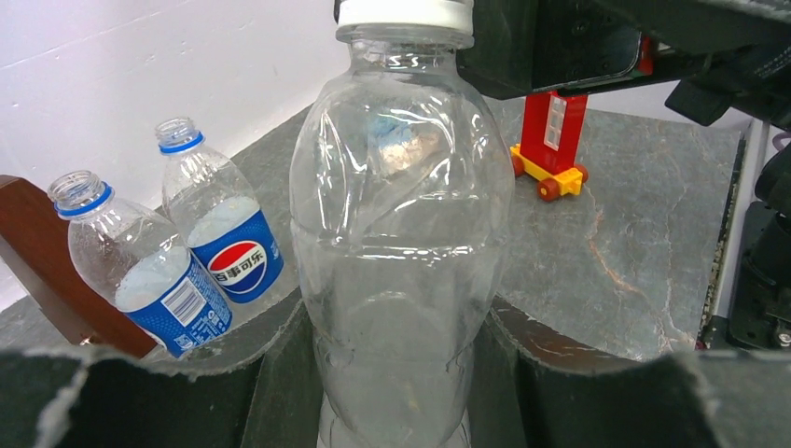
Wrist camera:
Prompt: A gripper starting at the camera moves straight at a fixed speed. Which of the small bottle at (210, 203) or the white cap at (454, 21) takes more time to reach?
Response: The small bottle

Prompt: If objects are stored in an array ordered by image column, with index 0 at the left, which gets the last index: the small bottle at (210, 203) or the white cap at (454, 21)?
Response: The white cap

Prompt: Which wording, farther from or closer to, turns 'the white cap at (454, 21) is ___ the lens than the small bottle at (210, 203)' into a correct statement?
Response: Closer to

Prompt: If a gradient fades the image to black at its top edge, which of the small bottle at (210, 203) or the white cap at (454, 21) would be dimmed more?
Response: The white cap

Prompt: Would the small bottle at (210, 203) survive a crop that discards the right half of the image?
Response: Yes

